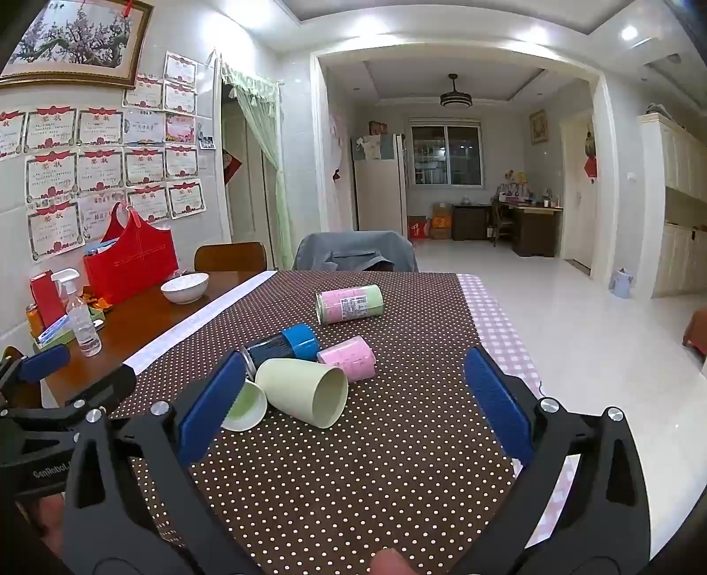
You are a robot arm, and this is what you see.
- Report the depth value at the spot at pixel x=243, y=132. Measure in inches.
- Around 87.4 in
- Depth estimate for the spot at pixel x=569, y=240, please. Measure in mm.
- Around 3075 mm
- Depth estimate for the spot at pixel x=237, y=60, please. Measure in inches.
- Around 59.3 in
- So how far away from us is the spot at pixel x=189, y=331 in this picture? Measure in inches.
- Around 21.4 in
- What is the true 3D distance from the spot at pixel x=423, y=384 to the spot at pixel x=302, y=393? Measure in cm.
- Around 17.8 cm
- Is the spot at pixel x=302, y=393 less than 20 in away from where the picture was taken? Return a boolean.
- True
